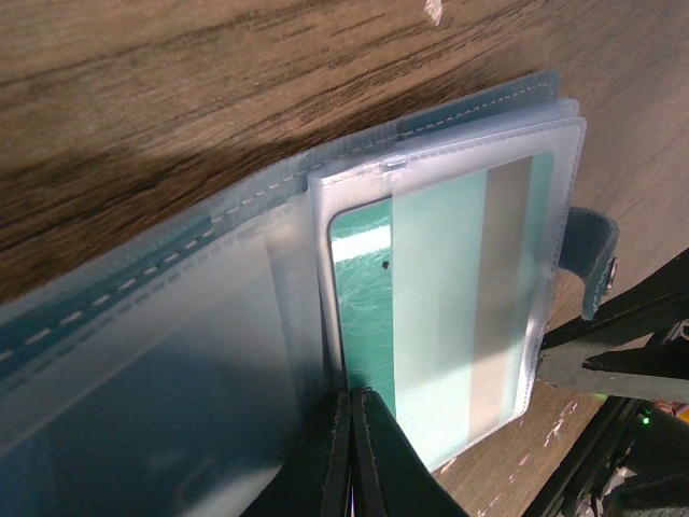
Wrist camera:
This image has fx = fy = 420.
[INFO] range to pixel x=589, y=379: 13 centimetres
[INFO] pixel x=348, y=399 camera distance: 9 centimetres
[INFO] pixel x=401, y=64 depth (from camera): 8 centimetres
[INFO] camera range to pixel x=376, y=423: 7 centimetres
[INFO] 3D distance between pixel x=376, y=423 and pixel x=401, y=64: 6 centimetres
